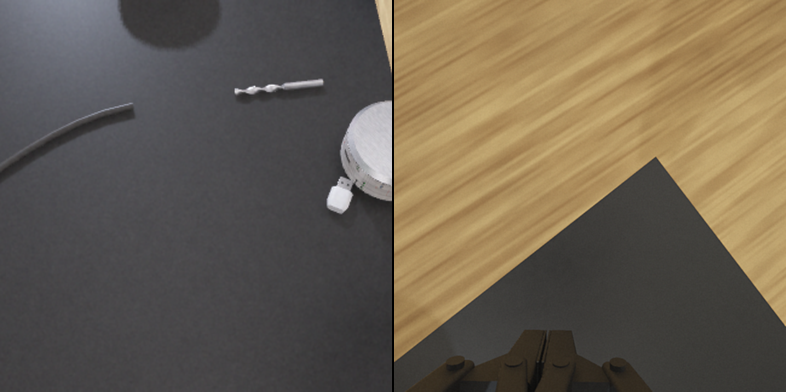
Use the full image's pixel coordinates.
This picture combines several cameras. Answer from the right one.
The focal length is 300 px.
What's the depth of the spot at pixel (481, 189) in this frame?
(A) 33.6 cm
(B) 15.6 cm
-> B
What is the distance between the camera and the spot at pixel (407, 7)?
(A) 33.4 cm
(B) 15.7 cm
(C) 71.3 cm
-> B
Please determine how far apart the spot at pixel (407, 7) and the spot at pixel (749, 359) are.
(A) 53.8 cm
(B) 26.0 cm
-> B
i need the depth for the spot at pixel (420, 304)
(A) 4.9 cm
(B) 8.6 cm
(C) 15.0 cm
(D) 2.8 cm
-> C
Give me the depth of the spot at pixel (604, 12).
(A) 16.8 cm
(B) 10.3 cm
(C) 44.8 cm
(D) 27.4 cm
-> A
The spot at pixel (630, 134) and the spot at pixel (718, 255): distance?
(A) 8.3 cm
(B) 13.2 cm
-> A
